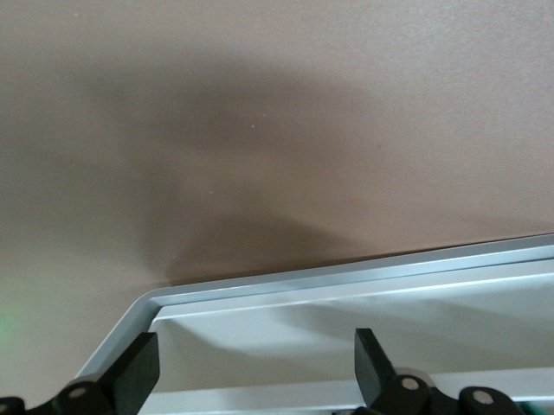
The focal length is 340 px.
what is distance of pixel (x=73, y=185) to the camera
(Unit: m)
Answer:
Approximately 0.219 meters.
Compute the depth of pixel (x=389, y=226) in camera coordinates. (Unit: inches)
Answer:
Looks like 7.8 inches.
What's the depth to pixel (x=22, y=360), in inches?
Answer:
Approximately 12.8 inches.
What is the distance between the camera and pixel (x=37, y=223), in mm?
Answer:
Close to 239 millimeters.
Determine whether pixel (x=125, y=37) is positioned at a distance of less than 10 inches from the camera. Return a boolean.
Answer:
True
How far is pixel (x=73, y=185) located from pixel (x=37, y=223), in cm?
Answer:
Looks like 5.0 centimeters.
